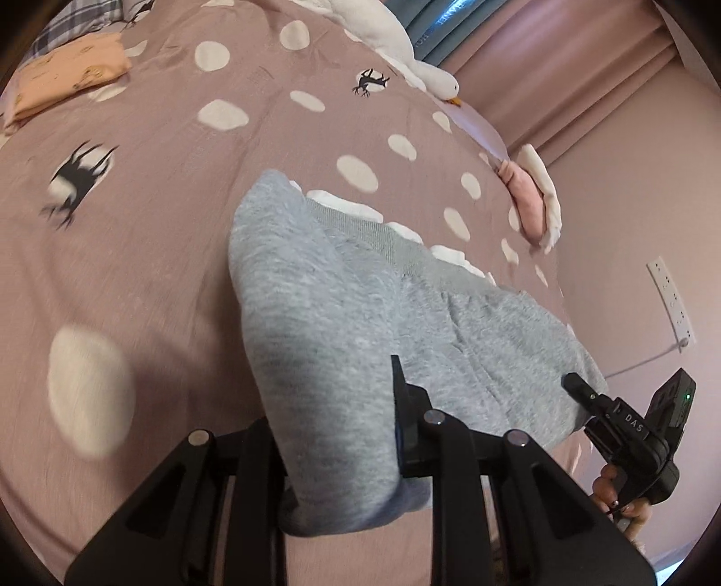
From the lens, the spot at pixel column 464, row 117 is about 35.4 in away.
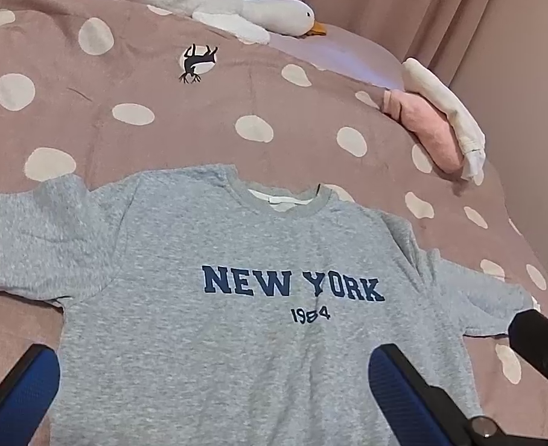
From the lens, the spot at pixel column 142, row 442 is about 8.2 in away.
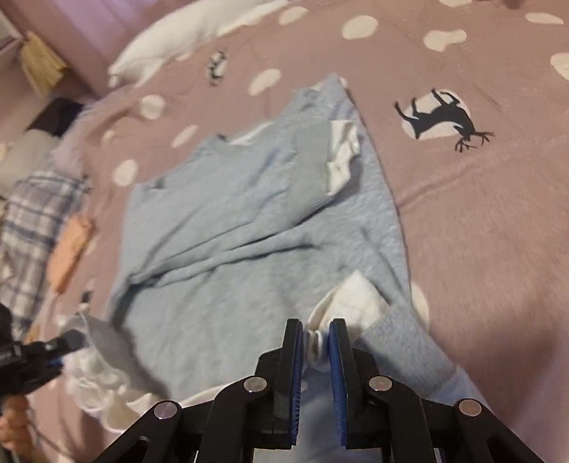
From the lens, the spot at pixel column 225, row 228 is about 10.0 in away.
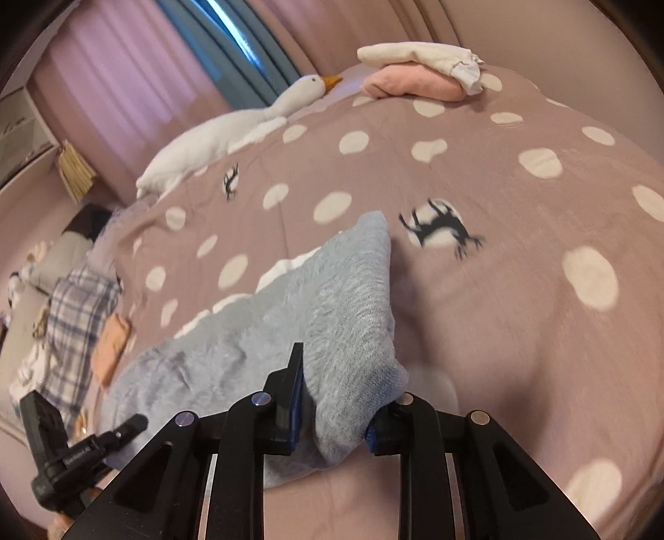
From the lens, the spot at pixel column 521, row 429 is about 4.6 in away.
